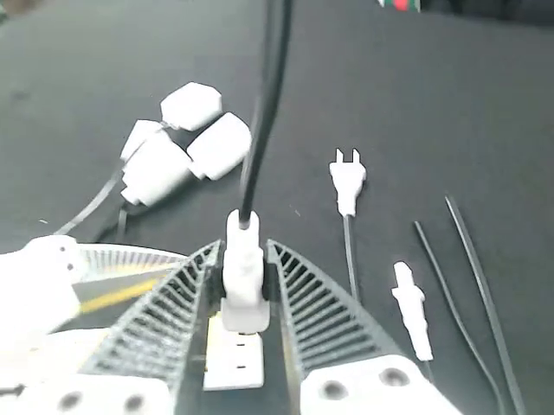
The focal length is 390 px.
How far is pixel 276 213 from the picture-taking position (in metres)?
0.293

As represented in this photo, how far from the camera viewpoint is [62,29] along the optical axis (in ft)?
1.700

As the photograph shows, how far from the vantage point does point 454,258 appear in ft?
0.820

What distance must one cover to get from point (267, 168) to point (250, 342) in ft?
0.469

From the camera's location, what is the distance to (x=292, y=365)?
3.43 inches

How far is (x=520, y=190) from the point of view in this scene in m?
0.268

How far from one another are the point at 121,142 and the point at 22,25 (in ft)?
1.100

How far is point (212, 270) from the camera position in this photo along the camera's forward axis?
115 mm

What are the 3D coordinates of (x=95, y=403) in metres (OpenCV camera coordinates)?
(-0.031, 0.036, 0.070)

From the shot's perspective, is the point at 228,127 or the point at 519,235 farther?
the point at 228,127

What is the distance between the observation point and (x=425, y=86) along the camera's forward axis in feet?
1.118

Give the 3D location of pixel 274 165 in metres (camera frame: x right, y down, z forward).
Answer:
(0.002, -0.030, 0.320)

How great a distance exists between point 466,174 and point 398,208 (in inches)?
2.22

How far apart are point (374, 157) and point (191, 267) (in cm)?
22.3

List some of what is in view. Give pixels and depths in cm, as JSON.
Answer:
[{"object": "held plug", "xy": [243, 281], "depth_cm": 12.0}]

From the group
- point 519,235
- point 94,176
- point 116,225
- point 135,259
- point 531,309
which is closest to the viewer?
point 135,259

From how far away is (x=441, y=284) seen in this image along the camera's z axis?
0.241 metres

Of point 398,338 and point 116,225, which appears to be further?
point 116,225
